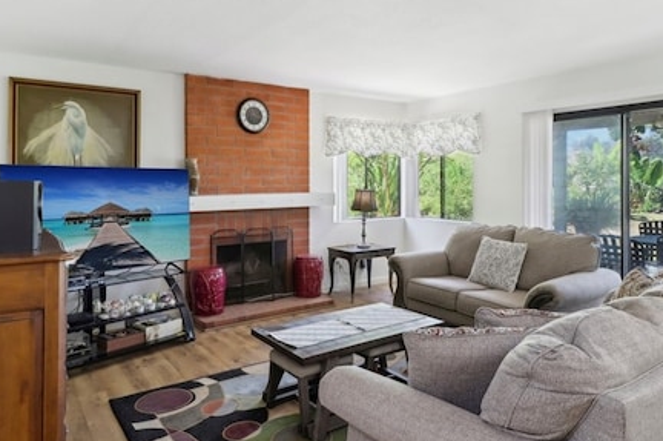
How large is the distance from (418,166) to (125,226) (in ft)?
12.0

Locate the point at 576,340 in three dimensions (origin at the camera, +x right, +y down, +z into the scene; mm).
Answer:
(646, 314, 1277)

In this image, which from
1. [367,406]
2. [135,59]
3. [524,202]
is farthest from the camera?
[524,202]

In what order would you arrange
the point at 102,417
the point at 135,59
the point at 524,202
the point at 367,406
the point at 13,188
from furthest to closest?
the point at 524,202, the point at 135,59, the point at 102,417, the point at 13,188, the point at 367,406

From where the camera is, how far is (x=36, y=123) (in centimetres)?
393

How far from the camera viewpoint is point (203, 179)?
4.67 m

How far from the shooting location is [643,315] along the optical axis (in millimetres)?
1455

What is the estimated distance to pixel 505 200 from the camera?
498 centimetres

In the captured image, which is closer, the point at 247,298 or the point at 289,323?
the point at 289,323

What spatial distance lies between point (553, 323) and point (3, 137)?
417 cm

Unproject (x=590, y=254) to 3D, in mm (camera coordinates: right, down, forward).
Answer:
(1972, 253, 3650)

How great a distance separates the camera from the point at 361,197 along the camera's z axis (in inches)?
213

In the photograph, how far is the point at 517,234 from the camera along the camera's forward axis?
413 cm

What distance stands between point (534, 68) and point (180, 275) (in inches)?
148

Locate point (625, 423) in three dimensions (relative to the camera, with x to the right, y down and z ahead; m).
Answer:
(0.68, 0.46, 1.12)

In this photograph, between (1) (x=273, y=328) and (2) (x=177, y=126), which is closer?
(1) (x=273, y=328)

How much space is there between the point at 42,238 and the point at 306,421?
1504 millimetres

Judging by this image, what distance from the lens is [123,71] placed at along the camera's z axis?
14.1ft

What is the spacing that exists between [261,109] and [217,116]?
1.60 feet

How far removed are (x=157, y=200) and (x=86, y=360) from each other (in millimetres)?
1329

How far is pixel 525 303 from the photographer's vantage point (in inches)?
129

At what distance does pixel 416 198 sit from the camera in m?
6.24

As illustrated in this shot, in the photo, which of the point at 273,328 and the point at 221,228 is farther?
the point at 221,228
